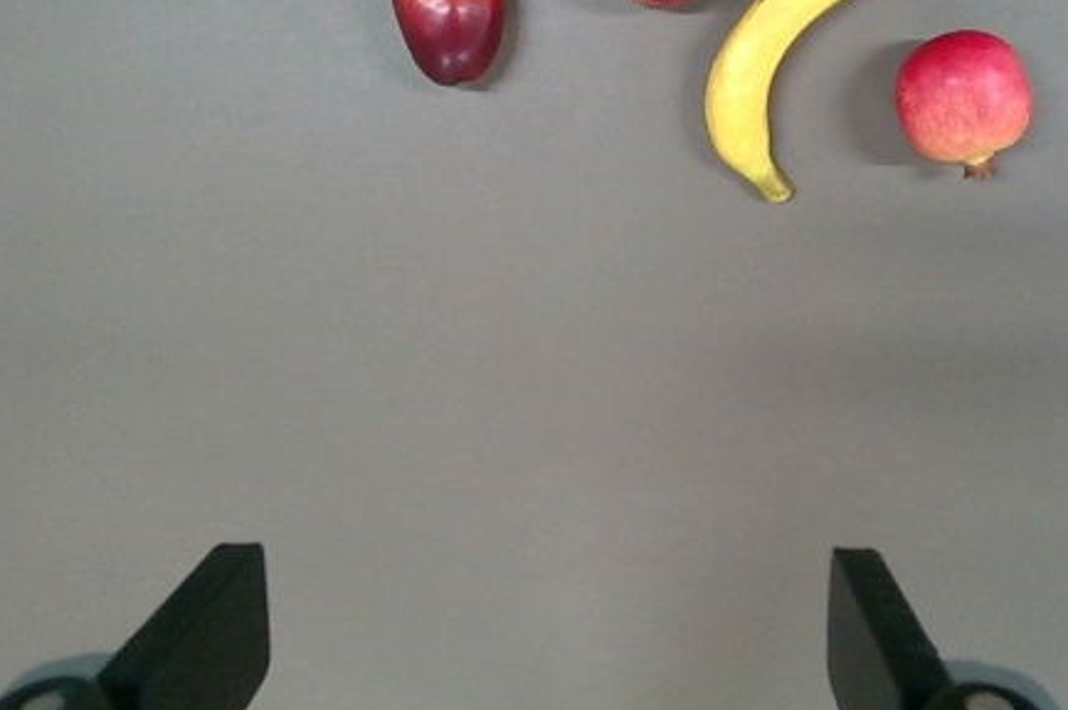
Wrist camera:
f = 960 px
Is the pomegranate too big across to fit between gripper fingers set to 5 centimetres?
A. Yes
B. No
A
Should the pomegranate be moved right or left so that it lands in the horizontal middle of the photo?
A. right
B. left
B
